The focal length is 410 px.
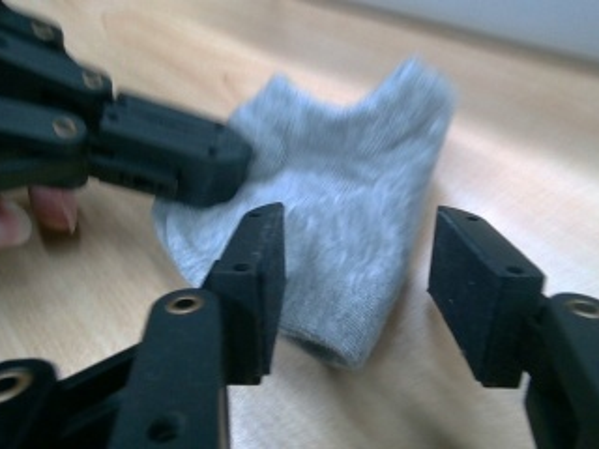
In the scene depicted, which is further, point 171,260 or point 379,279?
point 171,260

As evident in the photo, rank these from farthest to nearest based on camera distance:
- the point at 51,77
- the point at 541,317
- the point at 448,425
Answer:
1. the point at 51,77
2. the point at 448,425
3. the point at 541,317

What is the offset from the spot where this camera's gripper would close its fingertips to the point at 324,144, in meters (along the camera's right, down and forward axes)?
(-0.009, -0.028, 0.001)

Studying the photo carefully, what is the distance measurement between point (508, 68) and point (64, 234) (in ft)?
0.60

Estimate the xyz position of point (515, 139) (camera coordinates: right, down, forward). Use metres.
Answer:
(0.073, -0.029, 0.133)

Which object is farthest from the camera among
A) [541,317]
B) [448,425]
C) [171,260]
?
[171,260]

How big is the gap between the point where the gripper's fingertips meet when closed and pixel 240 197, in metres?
0.04

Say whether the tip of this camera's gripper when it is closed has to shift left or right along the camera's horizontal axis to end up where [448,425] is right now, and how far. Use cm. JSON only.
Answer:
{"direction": "right", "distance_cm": 1.9}

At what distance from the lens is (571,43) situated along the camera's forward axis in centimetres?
13.7

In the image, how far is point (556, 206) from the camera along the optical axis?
116 mm

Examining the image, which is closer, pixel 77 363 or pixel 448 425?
pixel 448 425

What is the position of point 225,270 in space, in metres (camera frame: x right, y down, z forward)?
(-0.012, 0.008, 0.069)

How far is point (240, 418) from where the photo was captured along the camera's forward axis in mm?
108

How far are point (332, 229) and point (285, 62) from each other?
0.373 feet

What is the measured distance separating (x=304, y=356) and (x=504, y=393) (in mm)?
50

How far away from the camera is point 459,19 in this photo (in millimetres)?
161

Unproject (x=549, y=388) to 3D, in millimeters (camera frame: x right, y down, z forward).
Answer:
(39, 25, 60)

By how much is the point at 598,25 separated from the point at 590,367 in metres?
0.13

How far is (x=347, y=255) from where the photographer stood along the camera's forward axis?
99 mm

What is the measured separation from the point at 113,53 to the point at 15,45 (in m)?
0.12

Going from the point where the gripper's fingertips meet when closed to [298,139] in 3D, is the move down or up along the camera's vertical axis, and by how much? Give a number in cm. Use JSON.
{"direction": "up", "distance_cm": 3.1}

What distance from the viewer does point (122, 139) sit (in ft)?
0.37

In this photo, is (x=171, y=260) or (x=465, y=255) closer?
(x=465, y=255)

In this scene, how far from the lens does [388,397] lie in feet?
0.33

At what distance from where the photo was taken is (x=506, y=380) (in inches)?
2.78

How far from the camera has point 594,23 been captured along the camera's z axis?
0.418 ft

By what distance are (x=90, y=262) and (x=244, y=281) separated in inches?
4.16
